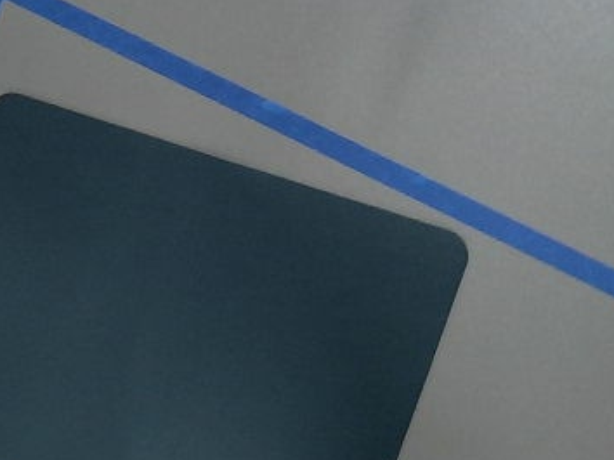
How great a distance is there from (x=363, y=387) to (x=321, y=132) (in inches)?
4.24

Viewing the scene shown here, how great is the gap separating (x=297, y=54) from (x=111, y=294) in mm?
127

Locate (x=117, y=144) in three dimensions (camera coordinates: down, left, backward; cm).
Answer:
(-3.6, 7.9, -32.9)

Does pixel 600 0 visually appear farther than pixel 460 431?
No

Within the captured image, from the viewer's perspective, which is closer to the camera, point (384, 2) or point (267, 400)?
point (384, 2)

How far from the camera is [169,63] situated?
0.33m

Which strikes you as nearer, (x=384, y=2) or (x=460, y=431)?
(x=384, y=2)

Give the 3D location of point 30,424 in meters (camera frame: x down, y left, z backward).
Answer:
(0.087, 0.123, -0.345)

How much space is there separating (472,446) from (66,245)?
19.0 cm

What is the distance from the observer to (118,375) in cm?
34.1

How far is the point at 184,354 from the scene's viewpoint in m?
0.34

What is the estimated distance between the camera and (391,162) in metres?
0.33

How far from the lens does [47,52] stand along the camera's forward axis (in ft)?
1.06

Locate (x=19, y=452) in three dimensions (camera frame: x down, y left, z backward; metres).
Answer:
(0.100, 0.128, -0.346)

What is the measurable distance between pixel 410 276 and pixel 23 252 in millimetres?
164

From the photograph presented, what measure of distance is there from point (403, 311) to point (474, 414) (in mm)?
52

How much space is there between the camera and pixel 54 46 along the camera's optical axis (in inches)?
12.77

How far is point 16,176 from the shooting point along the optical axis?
33.1 cm

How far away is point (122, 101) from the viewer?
1.072 ft

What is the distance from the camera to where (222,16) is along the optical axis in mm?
322

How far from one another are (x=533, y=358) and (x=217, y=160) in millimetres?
152
